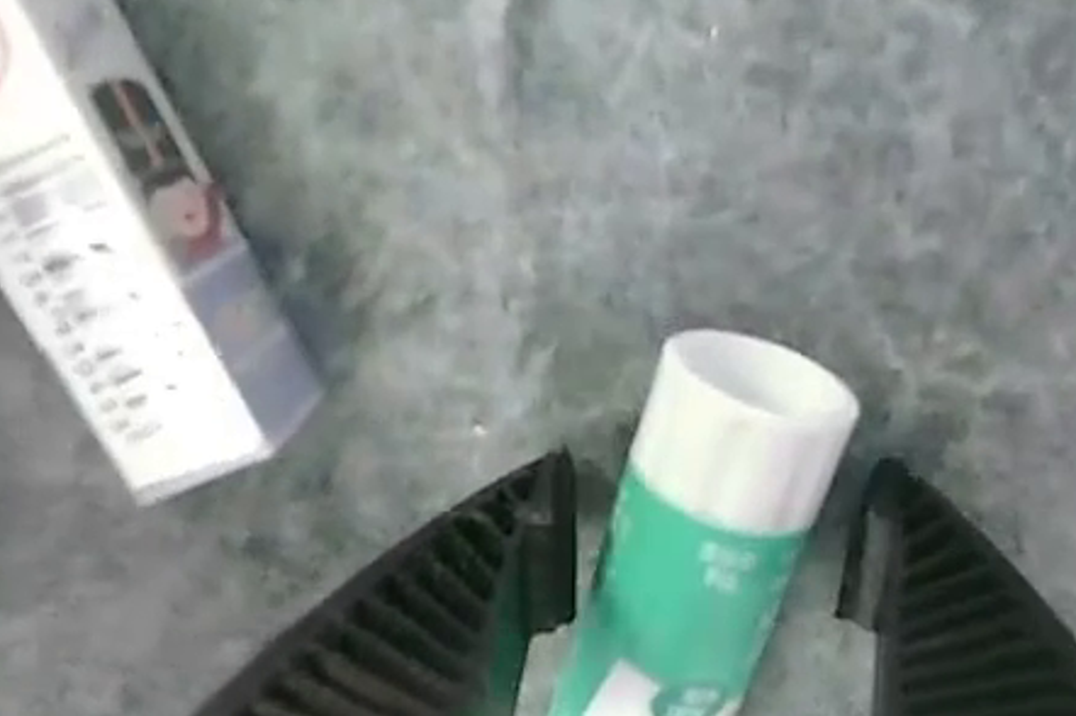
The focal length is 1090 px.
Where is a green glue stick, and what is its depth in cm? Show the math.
Location: (692, 668)
Opposite edges: (583, 606), (757, 662)
Apparent size = sqrt((757 - 583)^2 + (662 - 606)^2) = 183 px
True size: about 2.0 cm
Distance from the camera = focal length * true size / apparent size = 1090 * 2.0 / 183 = 11.9 cm
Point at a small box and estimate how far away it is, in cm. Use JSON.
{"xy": [74, 159], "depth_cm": 10.2}
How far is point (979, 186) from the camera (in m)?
0.115
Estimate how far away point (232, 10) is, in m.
0.112
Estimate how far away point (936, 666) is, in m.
0.097
